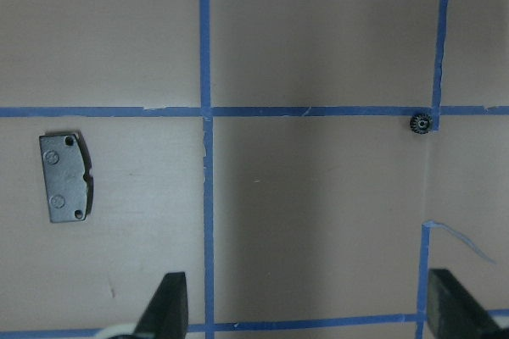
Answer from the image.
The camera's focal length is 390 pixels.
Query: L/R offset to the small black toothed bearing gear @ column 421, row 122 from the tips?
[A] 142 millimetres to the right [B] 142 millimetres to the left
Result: [A]
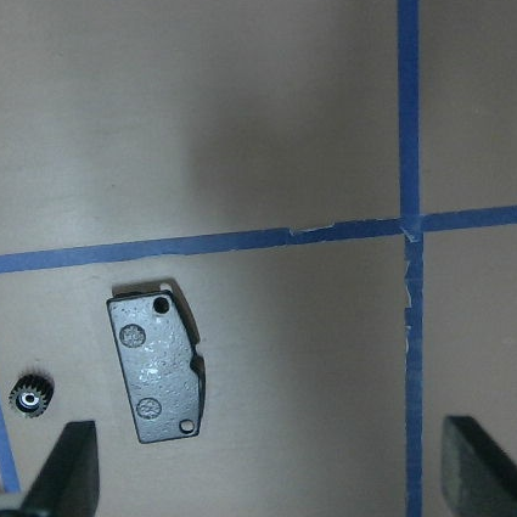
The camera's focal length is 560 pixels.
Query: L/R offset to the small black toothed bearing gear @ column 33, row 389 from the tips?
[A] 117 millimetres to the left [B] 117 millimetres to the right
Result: [A]
